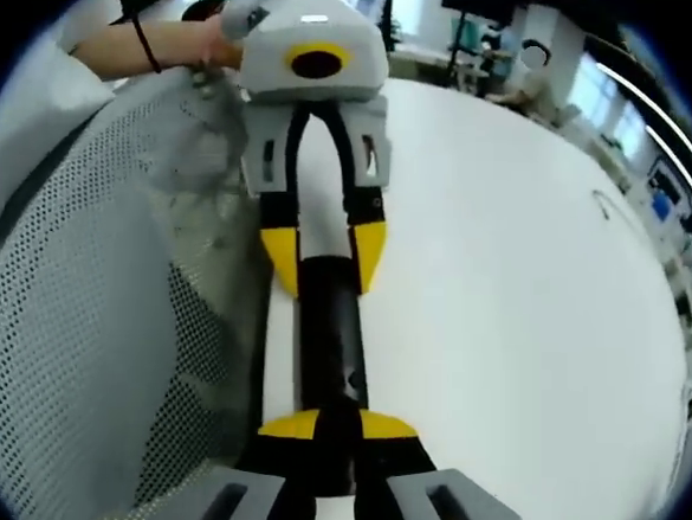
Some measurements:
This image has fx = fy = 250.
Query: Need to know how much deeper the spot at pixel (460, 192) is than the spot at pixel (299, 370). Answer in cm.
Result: 11.6
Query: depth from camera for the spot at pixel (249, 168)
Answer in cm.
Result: 13.9
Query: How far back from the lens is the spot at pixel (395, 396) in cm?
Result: 13.4
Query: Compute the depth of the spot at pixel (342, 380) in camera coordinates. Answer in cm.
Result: 12.2
